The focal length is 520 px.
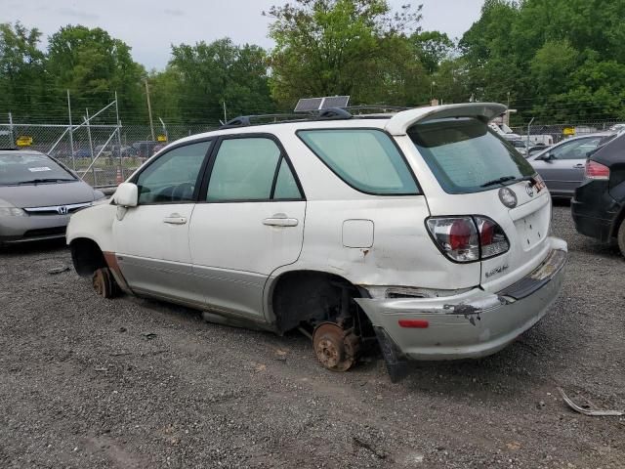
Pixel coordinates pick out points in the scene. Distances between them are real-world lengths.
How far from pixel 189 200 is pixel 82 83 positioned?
63.8 metres

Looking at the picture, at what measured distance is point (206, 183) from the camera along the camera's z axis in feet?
13.1

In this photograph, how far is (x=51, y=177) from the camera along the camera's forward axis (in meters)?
8.41

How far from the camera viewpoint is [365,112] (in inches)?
169

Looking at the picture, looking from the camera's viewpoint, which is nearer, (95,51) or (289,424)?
(289,424)

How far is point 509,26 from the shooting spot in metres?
73.9

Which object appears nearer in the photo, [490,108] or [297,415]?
[297,415]

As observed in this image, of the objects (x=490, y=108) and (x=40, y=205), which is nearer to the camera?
(x=490, y=108)

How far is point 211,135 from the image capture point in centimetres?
413

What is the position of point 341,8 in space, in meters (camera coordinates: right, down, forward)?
(1.62, -12.75, 29.47)

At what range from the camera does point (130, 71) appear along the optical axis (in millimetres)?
68125

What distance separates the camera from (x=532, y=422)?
2.85 meters

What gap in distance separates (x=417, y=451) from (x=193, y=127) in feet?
67.4

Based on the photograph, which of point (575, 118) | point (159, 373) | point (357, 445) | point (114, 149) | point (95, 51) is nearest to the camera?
point (357, 445)

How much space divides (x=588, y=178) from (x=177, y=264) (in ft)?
16.1

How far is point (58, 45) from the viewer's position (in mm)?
66562

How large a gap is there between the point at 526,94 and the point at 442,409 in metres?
66.7

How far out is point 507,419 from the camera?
289 cm

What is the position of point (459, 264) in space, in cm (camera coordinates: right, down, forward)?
(79, 16, 282)

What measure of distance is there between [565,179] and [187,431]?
31.2 ft

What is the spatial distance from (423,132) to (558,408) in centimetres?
178

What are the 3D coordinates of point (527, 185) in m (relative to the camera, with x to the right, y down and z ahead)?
(1.45, -0.33, 3.52)

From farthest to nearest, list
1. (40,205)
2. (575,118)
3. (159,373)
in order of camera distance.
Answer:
(575,118), (40,205), (159,373)
